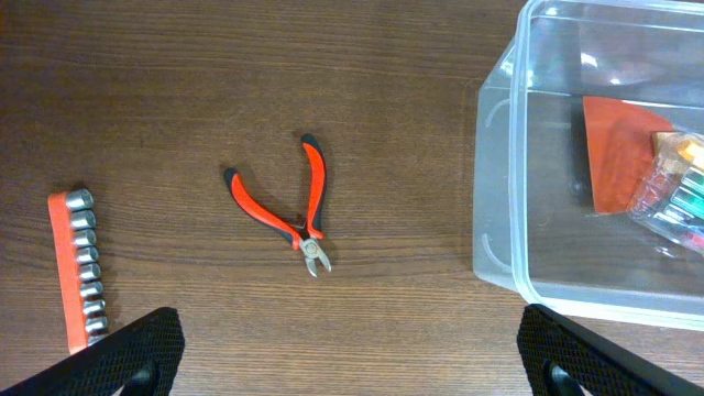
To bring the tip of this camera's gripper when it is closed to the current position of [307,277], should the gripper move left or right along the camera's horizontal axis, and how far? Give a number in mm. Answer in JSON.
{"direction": "left", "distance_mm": 35}

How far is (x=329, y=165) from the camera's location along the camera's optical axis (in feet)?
0.955

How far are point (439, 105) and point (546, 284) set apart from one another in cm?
16.8

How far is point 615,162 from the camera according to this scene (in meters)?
0.296

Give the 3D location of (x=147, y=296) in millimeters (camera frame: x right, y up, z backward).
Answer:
(-157, -74, -270)

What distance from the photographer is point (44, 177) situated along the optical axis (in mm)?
284

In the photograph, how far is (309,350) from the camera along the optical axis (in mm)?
267

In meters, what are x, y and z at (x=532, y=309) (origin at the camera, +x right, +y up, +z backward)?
(0.045, -0.028, -0.090)

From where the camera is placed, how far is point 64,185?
0.929 feet

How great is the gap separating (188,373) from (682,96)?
45.1cm

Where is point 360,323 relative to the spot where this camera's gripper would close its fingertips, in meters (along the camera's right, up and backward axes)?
(0.006, -0.061, -0.176)

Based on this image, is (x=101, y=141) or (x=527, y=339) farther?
(x=101, y=141)

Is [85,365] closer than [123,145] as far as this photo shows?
Yes

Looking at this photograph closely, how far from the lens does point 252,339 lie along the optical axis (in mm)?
267

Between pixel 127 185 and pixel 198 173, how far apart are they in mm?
57

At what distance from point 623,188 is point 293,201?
0.271m

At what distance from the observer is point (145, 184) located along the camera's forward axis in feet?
0.934

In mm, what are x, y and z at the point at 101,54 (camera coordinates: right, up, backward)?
(-216, 124, -303)

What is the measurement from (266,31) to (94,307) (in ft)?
0.848

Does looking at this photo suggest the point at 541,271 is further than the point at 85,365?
Yes

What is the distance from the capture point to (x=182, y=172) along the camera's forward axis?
11.31 inches

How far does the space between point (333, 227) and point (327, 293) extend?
0.167 feet

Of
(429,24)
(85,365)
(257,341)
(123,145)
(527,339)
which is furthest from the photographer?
(429,24)

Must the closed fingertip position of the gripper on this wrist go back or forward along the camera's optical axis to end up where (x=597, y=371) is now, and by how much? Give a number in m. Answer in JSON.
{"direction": "back", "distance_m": 0.029}

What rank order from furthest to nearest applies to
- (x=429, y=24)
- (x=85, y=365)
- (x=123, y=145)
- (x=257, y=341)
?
1. (x=429, y=24)
2. (x=123, y=145)
3. (x=257, y=341)
4. (x=85, y=365)

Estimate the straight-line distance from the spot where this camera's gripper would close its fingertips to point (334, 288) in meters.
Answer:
0.184

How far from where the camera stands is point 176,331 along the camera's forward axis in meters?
0.094
